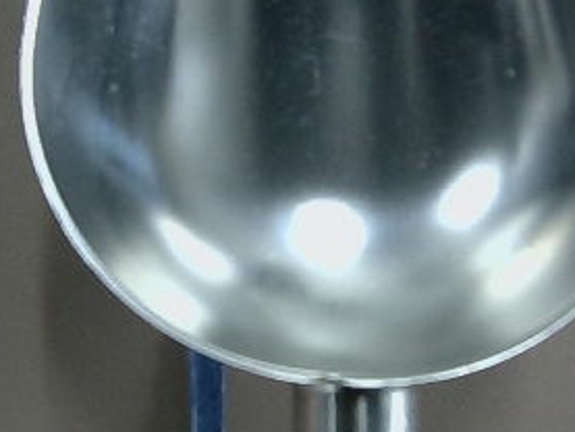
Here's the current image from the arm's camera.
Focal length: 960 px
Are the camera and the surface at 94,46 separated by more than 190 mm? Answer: no
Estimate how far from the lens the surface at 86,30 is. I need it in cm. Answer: approx. 14.5 cm
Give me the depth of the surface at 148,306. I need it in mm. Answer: approx. 137 mm
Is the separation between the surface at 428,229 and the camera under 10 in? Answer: yes
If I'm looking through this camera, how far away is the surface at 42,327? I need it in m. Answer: approx. 0.196 m
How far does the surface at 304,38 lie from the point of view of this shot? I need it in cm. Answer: approx. 15.7 cm
